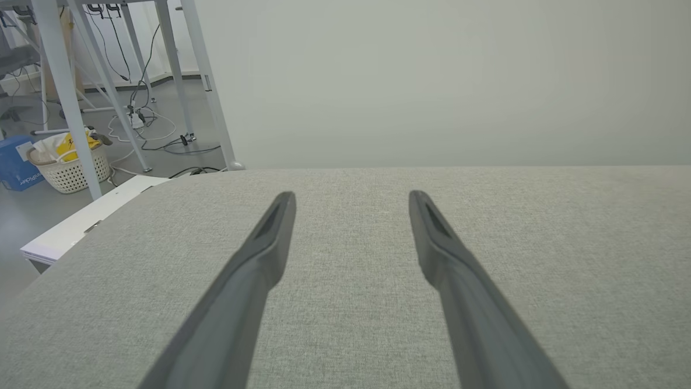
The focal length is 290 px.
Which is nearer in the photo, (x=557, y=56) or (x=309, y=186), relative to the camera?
(x=309, y=186)

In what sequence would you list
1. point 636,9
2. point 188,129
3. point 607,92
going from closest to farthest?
point 636,9, point 607,92, point 188,129

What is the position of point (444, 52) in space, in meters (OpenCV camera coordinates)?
(0.184, -0.265, 0.518)

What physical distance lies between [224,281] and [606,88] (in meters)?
0.736

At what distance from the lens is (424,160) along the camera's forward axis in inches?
25.74

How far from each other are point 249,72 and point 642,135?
2.729 ft

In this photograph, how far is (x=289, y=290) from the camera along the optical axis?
0.784 feet

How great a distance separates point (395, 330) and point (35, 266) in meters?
0.834

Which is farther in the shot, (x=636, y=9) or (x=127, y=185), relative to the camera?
(x=127, y=185)

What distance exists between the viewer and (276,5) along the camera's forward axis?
500 millimetres

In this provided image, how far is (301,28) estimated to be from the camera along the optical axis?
1.701 feet

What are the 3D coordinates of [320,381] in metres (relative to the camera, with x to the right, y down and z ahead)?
(-0.016, 0.119, 0.183)

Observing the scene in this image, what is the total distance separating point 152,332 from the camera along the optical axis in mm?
216

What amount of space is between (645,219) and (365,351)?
32.2cm

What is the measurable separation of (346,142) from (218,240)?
16.22 inches

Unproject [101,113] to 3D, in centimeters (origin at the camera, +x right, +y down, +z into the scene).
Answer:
(-181.9, -60.4, 199.6)

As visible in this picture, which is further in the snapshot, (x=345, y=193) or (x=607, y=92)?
(x=607, y=92)

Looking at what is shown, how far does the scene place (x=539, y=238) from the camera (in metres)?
0.272

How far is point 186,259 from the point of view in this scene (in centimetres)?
27.6

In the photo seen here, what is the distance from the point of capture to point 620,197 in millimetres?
328

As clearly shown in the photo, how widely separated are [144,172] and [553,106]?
1.460 metres

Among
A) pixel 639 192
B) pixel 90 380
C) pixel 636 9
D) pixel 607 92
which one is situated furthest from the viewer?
pixel 607 92

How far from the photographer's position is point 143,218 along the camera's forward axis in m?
0.348
